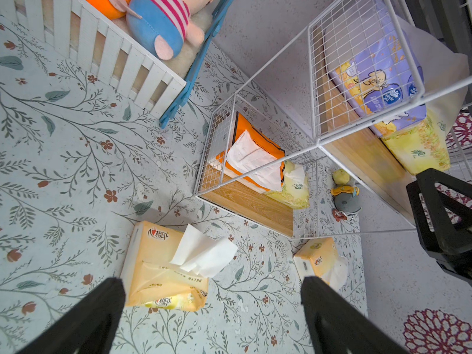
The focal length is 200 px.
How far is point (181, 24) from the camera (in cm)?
29.1
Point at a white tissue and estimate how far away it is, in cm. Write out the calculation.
Pixel: (203, 255)
Edges: (180, 242), (226, 264)
Size in the image = √((226 - 180)² + (264 - 242)²) = 51 px
Real size ≈ 7.0 cm
Depth = focal length · real size / size in the image = 200 · 7.0 / 51 = 27.5 cm
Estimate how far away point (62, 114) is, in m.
0.28
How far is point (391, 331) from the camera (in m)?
0.65
